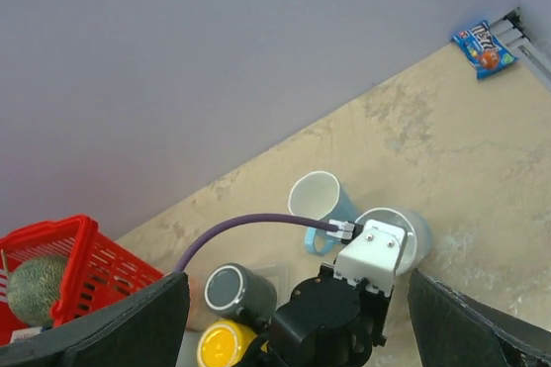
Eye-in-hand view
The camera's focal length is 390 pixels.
Q: Using the usual image convention with the origin at the top-left corner, which has a smaller row index: the yellow mug @ (224, 344) or the blue-grey mug @ (318, 198)? Return JSON.
A: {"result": "the blue-grey mug"}
Q: Asked which side of the yellow mug @ (224, 344) the blue-grey mug @ (318, 198) is on, which answer would be the truth, left or right? Return JSON.
A: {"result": "right"}
Q: Would shifting the yellow mug @ (224, 344) a little to the right in the picture bring it closer to the blue-grey mug @ (318, 198) there? Return JSON.
A: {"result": "yes"}
